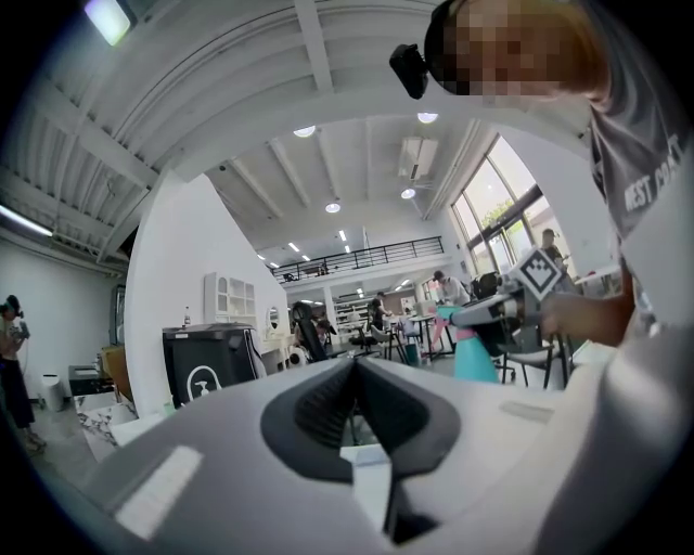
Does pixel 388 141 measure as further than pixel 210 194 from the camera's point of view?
Yes

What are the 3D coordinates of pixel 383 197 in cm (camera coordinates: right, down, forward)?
(152.2, -382.8, 729.4)

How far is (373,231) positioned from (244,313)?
19.971ft

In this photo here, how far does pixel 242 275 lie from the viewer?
304.6cm

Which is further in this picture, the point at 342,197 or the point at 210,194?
the point at 342,197

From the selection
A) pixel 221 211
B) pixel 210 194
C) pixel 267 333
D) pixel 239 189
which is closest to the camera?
pixel 210 194

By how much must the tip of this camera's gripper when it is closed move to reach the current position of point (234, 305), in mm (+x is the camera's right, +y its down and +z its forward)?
(-2023, 422, 2353)

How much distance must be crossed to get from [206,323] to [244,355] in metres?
1.59

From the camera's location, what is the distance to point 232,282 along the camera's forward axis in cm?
249.5

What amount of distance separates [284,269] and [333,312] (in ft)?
10.50

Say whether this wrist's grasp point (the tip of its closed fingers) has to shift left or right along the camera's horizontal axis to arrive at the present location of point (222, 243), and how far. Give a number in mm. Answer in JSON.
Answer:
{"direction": "left", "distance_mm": 2431}

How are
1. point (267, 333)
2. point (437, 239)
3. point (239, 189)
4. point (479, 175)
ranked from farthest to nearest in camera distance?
point (437, 239) → point (239, 189) → point (479, 175) → point (267, 333)

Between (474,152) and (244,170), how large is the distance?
7437 mm

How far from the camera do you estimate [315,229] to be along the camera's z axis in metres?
7.31

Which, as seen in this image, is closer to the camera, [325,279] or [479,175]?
[479,175]

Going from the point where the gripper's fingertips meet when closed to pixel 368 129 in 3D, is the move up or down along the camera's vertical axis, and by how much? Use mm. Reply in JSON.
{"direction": "up", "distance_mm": 4543}

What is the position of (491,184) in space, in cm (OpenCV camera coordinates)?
(431.2, -286.6, 370.9)

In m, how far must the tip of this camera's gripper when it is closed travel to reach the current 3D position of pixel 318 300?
7.71

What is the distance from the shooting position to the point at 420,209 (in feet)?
23.61

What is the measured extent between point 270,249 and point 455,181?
8.92m

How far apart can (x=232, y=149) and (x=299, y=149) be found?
16.489 feet

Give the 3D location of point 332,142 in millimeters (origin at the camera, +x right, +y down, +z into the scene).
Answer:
(-629, -4467, 4479)

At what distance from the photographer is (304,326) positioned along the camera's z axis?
1222 mm

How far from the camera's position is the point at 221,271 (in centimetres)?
248.6

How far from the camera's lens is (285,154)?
4.66 metres

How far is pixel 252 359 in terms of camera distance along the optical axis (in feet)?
3.75

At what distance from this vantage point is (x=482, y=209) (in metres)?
4.44
